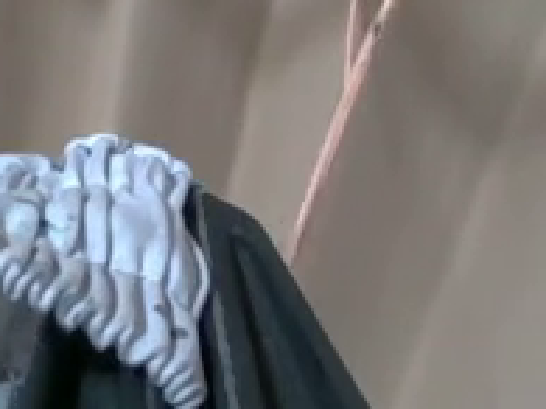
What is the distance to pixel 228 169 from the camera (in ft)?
2.452

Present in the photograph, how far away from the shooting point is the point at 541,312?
2.322 ft

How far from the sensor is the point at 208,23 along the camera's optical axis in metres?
0.709

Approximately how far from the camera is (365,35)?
687 millimetres

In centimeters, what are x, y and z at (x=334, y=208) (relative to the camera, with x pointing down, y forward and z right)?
(0.4, 75.0, 4.6)

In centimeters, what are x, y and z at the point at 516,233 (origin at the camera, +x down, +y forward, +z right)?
(2.2, 69.0, 16.8)

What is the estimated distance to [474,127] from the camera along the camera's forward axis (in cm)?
67.8

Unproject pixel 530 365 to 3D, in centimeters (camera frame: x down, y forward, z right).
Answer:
(12.2, 72.5, 18.9)

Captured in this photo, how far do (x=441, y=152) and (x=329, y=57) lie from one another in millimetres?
107

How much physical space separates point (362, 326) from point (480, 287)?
102 mm

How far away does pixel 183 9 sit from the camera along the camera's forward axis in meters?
0.721

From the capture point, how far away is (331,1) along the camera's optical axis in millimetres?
682

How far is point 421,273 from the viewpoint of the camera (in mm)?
729

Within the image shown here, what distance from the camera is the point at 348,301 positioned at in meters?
0.766
